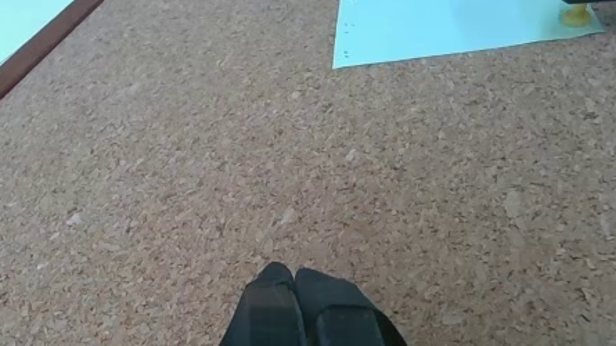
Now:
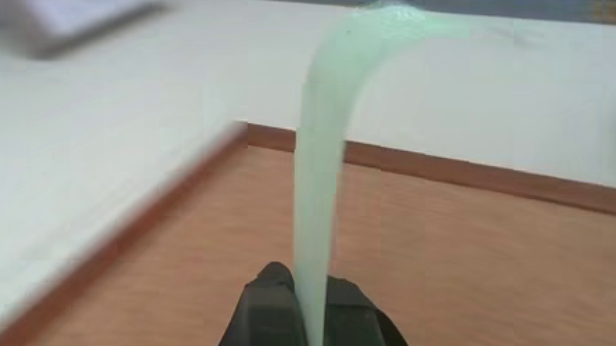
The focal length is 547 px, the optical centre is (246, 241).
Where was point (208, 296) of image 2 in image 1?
[76, 117]
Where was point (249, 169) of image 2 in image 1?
[117, 8]
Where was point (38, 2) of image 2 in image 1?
out of view
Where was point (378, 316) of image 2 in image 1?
on the gripper
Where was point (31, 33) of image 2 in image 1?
out of view
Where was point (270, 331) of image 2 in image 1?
on the gripper
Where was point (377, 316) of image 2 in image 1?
on the gripper
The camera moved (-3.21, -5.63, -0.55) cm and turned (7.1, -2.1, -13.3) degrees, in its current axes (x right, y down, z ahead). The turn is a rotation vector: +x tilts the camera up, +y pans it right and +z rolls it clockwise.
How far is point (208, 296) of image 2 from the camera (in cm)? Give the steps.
Match in image 1: (76, 117)
Lens distortion: small
Corrected for the turn = (76, 117) rotated by (-7.1, 2.1, 13.3) degrees = (126, 155)
Shift in y = 155 - 296 = -141 px
Pixels from centre = 155 - 241 = -86 px
Depth = (focal length · move down - pixels from centre · move ahead) / shift = (547 · (-5.63) - (-86) · (-0.55)) / (-141) = (-3079.61 - 47.3) / (-141) = -3126.91 / (-141) = 22.2 cm
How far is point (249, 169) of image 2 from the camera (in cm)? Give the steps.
Match in image 1: (117, 8)
Lens distortion: small
Corrected for the turn = (117, 8) rotated by (-7.1, 2.1, 13.3) degrees = (190, 65)
Shift in y = 65 - 169 = -104 px
Pixels from centre = 65 - 241 = -176 px
Depth = (focal length · move down - pixels from centre · move ahead) / shift = (547 · (-5.63) - (-176) · (-0.55)) / (-104) = (-3079.61 - 96.8) / (-104) = -3176.41 / (-104) = 30.5 cm
